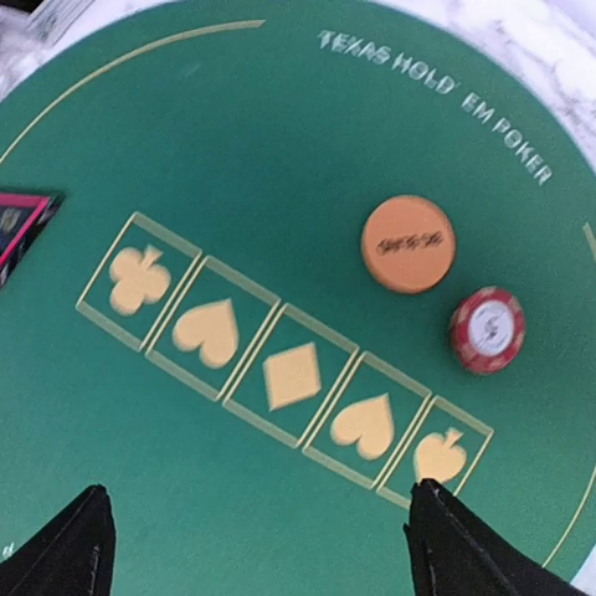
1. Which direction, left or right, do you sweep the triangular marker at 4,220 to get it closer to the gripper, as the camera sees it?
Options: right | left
right
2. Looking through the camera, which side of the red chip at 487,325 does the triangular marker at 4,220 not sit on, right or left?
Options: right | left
right
